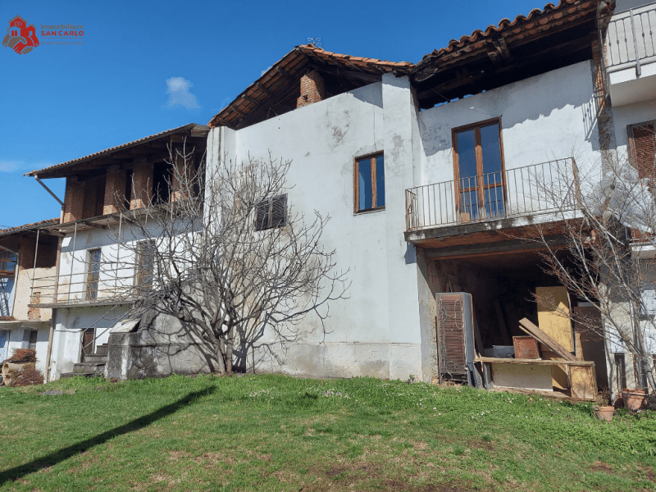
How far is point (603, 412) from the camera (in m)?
6.81
